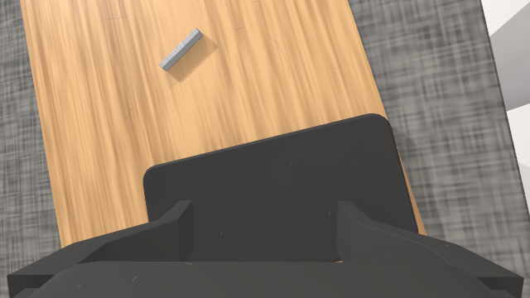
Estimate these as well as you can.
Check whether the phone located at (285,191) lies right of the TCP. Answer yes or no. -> yes
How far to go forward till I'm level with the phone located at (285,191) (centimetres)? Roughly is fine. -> 2 cm
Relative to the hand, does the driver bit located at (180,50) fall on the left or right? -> left
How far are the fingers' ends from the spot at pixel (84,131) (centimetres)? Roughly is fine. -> 15 cm
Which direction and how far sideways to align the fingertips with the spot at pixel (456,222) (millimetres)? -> right 96 mm
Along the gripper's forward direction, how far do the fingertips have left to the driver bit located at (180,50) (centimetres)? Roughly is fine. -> 6 cm
